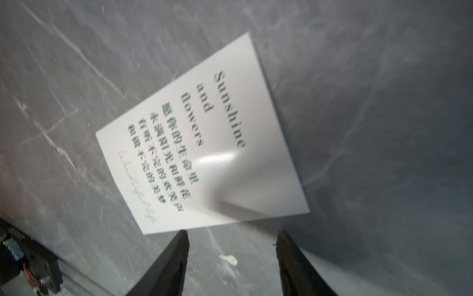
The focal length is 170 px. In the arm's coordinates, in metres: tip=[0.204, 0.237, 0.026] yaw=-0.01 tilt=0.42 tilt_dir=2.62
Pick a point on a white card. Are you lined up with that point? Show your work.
White card: at (196, 153)
Spot straight below the gripper: (241, 220)
Offset right in the picture: about -0.031 m
Offset up in the picture: about 0.040 m
Picture right, in the arm's axes = (cos(yaw), sin(yaw)) = (cos(-0.01), sin(-0.01)) = (1.000, -0.010)
Picture up, in the arm's axes = (-sin(yaw), cos(yaw)) = (0.010, 1.000)
Move = offset right * picture right + offset up * picture up = -0.031 * (1.000, -0.010) + 0.040 * (0.010, 1.000) = (-0.031, 0.040) m
Target = tip + move = (0.204, 0.237) + (-0.031, 0.040) = (0.173, 0.277) m
Distance to move = sqrt((-0.031)^2 + 0.040^2) = 0.051 m
Lined up (within 0.02 m)? 0.051 >= 0.02, so no
